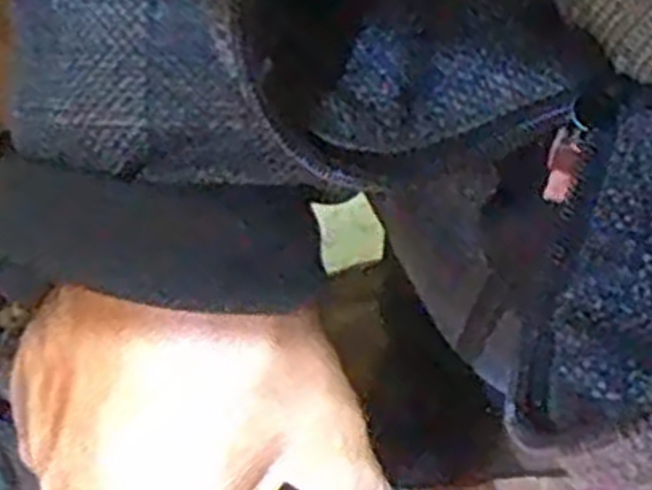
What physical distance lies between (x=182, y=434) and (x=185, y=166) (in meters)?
0.07

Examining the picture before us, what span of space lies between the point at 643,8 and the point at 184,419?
15.8 centimetres

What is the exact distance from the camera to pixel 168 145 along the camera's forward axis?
25.0 cm

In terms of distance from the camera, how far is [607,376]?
185 millimetres

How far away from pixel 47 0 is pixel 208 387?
0.11m

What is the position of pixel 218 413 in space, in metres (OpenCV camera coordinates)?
(-0.028, 0.045, 0.272)

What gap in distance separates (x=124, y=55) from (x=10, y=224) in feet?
3.25

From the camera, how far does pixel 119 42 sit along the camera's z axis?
24.9 cm

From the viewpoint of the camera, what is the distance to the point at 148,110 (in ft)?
0.81

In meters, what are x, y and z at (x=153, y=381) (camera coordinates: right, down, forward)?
(-0.044, 0.036, 0.272)

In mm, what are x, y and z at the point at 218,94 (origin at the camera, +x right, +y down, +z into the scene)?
(-26, -37, 249)

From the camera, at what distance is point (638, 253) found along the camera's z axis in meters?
0.20

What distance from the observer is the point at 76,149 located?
10.16 inches

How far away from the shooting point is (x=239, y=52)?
0.25 m

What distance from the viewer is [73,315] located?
0.28 meters

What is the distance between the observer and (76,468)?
0.28 meters
